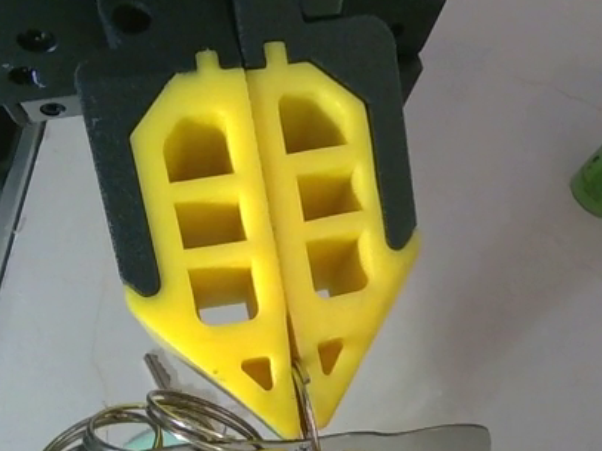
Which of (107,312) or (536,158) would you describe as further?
(536,158)

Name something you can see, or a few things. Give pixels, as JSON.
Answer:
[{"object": "ring", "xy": [309, 426]}]

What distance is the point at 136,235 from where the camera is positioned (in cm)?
9.3

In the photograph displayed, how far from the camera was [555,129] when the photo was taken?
0.517m

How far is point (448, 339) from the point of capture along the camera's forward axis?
14.23 inches

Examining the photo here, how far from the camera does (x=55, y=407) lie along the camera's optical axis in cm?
28.7

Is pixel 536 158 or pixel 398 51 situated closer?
pixel 398 51

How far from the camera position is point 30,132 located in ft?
1.277

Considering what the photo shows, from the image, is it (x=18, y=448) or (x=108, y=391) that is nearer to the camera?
(x=18, y=448)

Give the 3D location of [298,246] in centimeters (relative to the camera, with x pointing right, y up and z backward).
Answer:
(0.0, -0.4, -9.8)

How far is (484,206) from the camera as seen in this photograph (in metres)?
0.440

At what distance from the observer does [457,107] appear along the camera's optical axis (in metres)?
0.504

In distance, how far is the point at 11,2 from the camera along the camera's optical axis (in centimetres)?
9.9

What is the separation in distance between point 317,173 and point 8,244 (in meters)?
0.295

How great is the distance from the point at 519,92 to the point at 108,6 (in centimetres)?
50.2

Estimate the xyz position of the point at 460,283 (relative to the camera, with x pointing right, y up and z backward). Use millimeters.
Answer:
(108, -39, -391)

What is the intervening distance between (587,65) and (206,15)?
0.592 meters

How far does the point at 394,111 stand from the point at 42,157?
332mm
